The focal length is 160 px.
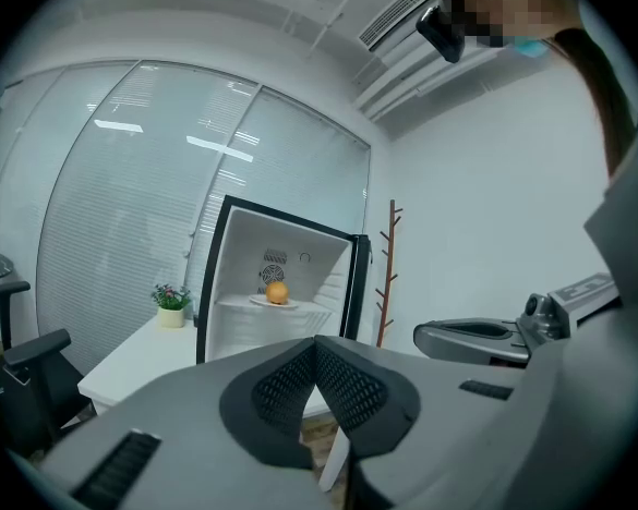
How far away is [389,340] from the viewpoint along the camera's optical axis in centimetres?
106.5

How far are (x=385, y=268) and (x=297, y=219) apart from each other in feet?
2.965

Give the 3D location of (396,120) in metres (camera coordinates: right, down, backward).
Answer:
(0.853, -1.484, -1.408)

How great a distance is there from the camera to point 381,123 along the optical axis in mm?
1415

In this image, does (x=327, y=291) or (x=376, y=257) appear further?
(x=376, y=257)

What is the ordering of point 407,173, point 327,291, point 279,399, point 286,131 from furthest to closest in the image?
point 407,173 > point 286,131 > point 327,291 > point 279,399

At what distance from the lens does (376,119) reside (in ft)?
4.251

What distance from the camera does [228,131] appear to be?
0.762m

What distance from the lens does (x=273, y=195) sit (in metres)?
0.911

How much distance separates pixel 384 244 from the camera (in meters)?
1.153

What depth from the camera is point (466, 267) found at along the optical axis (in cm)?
78.0

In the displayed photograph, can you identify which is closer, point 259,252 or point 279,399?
point 279,399

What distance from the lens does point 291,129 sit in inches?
38.36

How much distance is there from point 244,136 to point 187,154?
353mm

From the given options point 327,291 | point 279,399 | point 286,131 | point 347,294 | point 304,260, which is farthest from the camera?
point 286,131

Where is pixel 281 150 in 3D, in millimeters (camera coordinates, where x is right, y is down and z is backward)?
(-238, -671, -940)

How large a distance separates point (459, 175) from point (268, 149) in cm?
129.4

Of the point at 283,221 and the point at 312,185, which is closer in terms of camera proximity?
the point at 283,221

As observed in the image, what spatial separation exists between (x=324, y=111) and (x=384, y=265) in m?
1.315

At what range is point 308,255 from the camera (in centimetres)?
66.8

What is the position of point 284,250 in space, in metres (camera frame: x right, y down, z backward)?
(-0.134, -0.019, -0.621)

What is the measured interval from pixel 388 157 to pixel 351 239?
1.403 meters

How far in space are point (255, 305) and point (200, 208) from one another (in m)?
0.635
